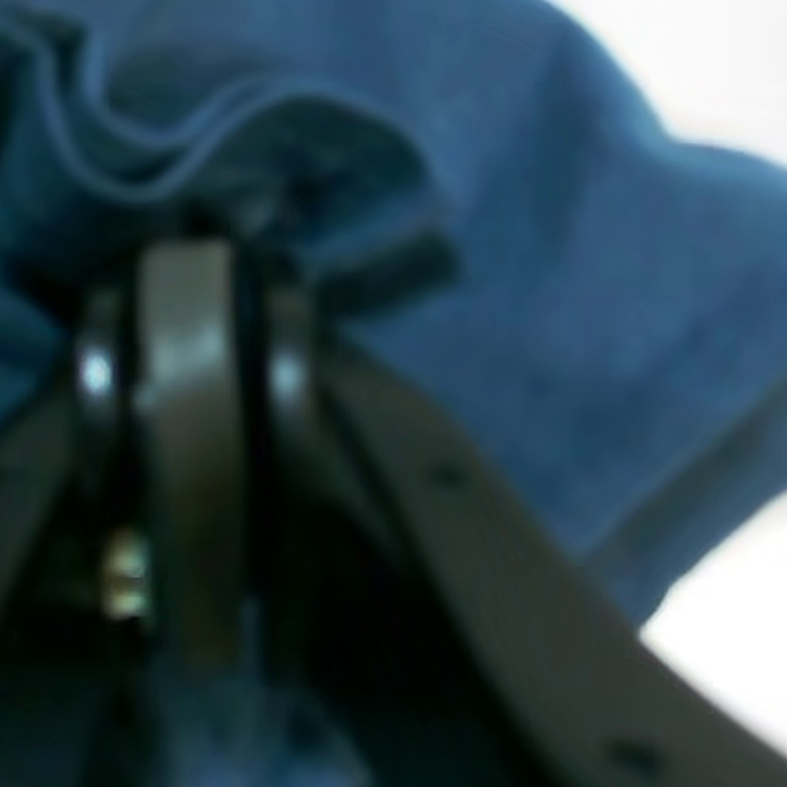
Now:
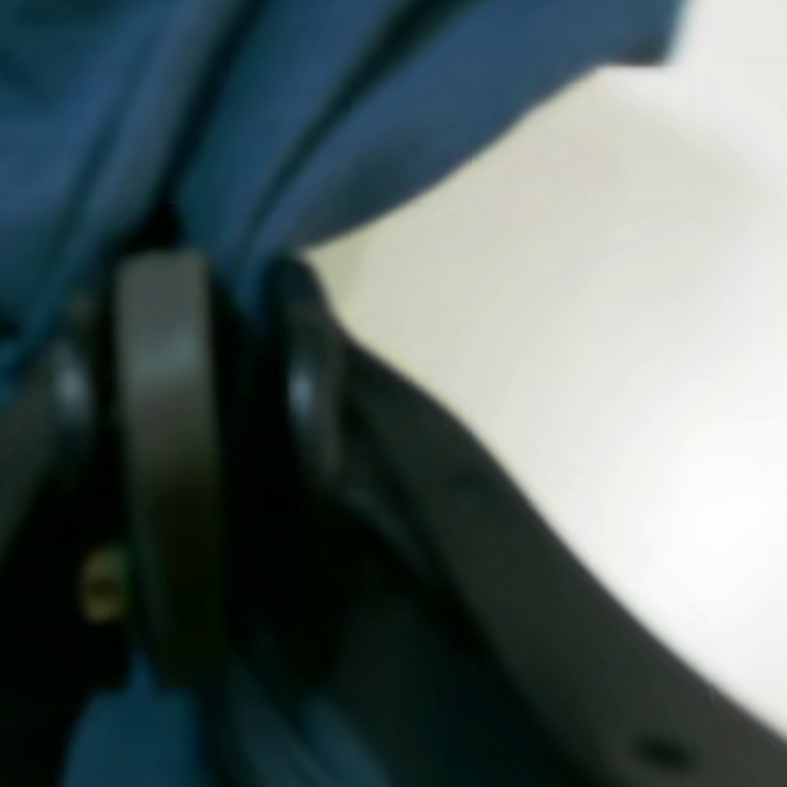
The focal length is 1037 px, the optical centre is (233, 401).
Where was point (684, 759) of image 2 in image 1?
on the gripper
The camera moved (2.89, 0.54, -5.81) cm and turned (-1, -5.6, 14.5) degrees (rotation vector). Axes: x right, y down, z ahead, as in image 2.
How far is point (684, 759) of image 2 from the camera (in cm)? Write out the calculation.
Same point in image 1: it moves with the camera, so can't triangulate
Estimated depth ~ 5.7 cm
